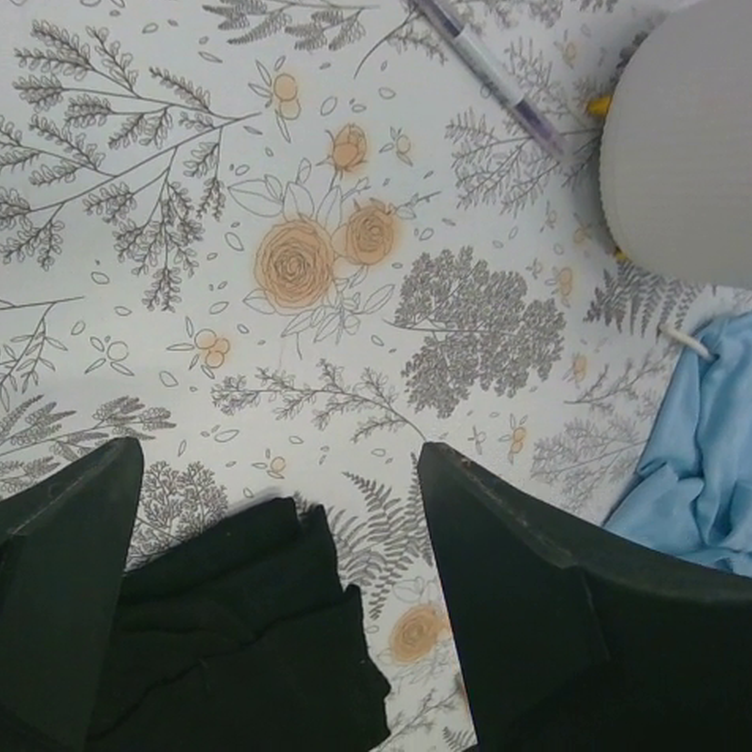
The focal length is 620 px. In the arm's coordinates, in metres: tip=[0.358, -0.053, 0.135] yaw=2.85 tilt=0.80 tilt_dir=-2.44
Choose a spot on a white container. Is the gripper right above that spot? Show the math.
White container: pixel (688, 124)
Where the gripper would land: (139, 363)
Offset right in the image ≈ 0.236 m
Offset up in the image ≈ 0.101 m
Image right, in the arm's axes = (cos(yaw), sin(yaw)) = (cos(2.85), sin(2.85)) = (-0.958, 0.287)
Image up, in the arm's axes = (-sin(yaw), cos(yaw)) = (-0.287, -0.958)
Move = offset right · image right + offset up · image up = 0.236 · (-0.958, 0.287) + 0.101 · (-0.287, -0.958) = (-0.255, -0.029) m
New position = tip + move = (0.358, -0.053) + (-0.255, -0.029) = (0.103, -0.082) m
Length of the move = √((-0.255)² + (-0.029)²) = 0.257 m
Lined up (within 0.02 m)? 0.257 ≥ 0.02, so no
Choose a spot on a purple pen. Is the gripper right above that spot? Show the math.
Purple pen: pixel (474, 49)
Where the gripper would land: (139, 363)
Offset right in the image ≈ 0.156 m
Offset up in the image ≈ 0.132 m
Image right, in the arm's axes = (cos(yaw), sin(yaw)) = (cos(2.85), sin(2.85)) = (-0.958, 0.287)
Image up, in the arm's axes = (-sin(yaw), cos(yaw)) = (-0.287, -0.958)
Move = offset right · image right + offset up · image up = 0.156 · (-0.958, 0.287) + 0.132 · (-0.287, -0.958) = (-0.187, -0.082) m
New position = tip + move = (0.358, -0.053) + (-0.187, -0.082) = (0.171, -0.135) m
Length of the move = √((-0.187)² + (-0.082)²) = 0.204 m
Lined up (within 0.02 m)? 0.204 ≥ 0.02, so no
